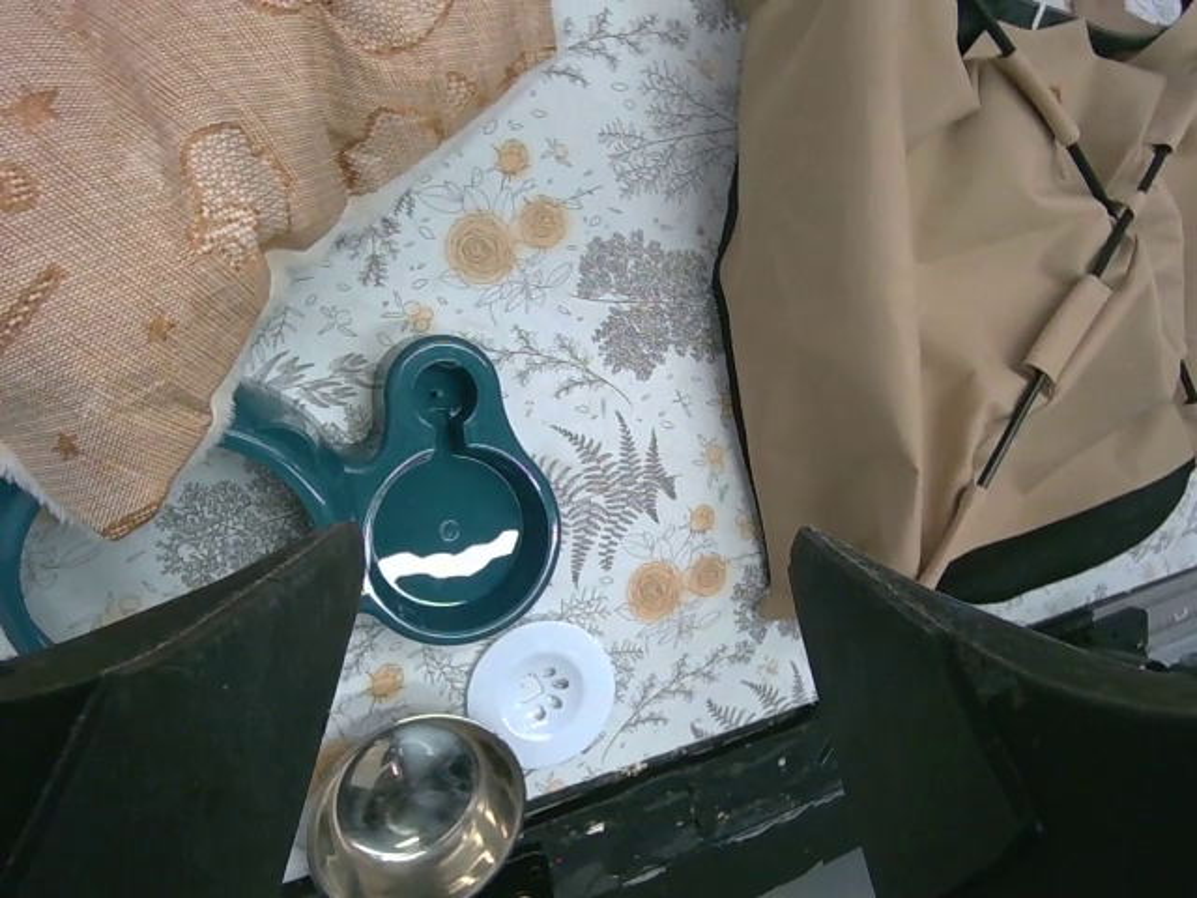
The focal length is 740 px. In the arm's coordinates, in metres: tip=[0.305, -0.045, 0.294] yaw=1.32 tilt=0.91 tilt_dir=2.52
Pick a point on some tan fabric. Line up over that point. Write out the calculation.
Tan fabric: at (184, 139)
Where the gripper would land: (384, 468)
Gap right in the picture ≈ -0.081 m
Gap up in the picture ≈ 0.123 m
Picture right, in the arm's axes = (cos(yaw), sin(yaw)) = (cos(1.32), sin(1.32)) = (0.248, 0.969)
Picture up, in the arm's axes = (-sin(yaw), cos(yaw)) = (-0.969, 0.248)
Move = gap right × picture right + gap up × picture up = -0.081 × (0.248, 0.969) + 0.123 × (-0.969, 0.248) = (-0.139, -0.048) m
Goal = tip + move = (0.305, -0.045) + (-0.139, -0.048) = (0.166, -0.093) m
Distance to move = √((-0.139)² + (-0.048)²) = 0.147 m
Lined up before moving (within 0.02 m)? 0.147 ≥ 0.02, so no
